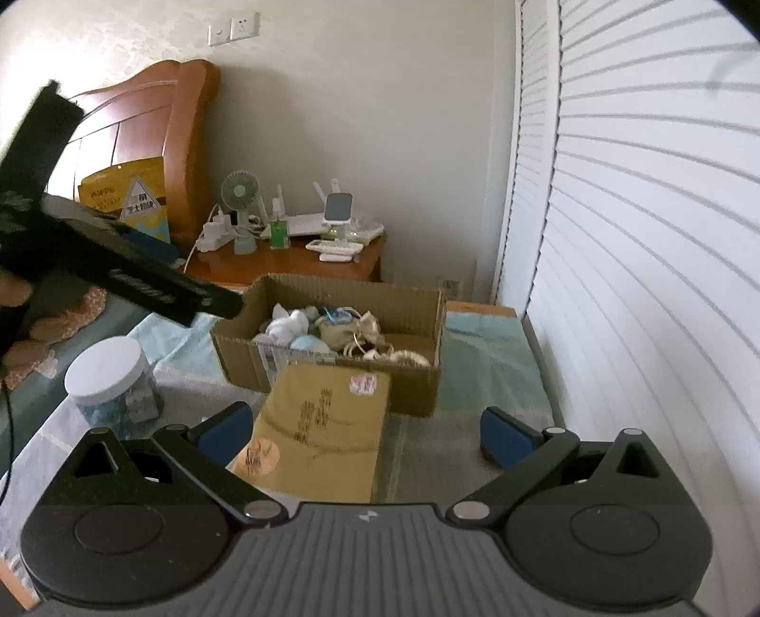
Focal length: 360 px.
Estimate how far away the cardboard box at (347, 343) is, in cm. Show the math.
True span ≈ 24.4 cm
Endpoints: (214, 328), (439, 354)
Apparent span = √((439 − 214)² + (354 − 328)²) = 226 px
Distance = focal length × true span ÷ apparent span = 360 × 24.4 ÷ 226 = 38.9 cm
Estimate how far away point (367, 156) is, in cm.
89.8
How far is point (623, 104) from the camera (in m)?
0.195
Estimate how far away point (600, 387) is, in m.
0.252
